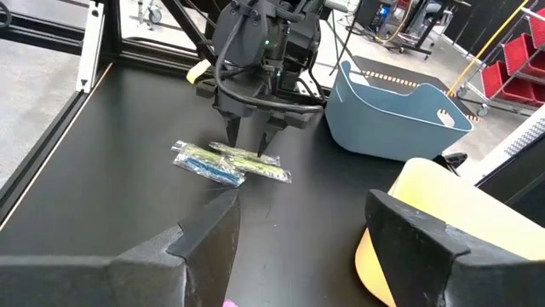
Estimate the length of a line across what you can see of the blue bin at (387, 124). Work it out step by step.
Real span ≈ 26.4 cm
Edges: (328, 101), (460, 137)
Apparent span = sqrt((460 - 328)^2 + (137 - 101)^2) = 137 px
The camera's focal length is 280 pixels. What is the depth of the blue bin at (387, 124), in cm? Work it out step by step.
Distance = focal length * real span / apparent span = 280 * 26.4 / 137 = 54.0 cm
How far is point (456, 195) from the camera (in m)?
0.403
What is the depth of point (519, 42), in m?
3.106
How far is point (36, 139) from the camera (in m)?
1.308
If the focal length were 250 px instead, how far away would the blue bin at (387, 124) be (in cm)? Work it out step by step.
Distance = focal length * real span / apparent span = 250 * 26.4 / 137 = 48.2 cm
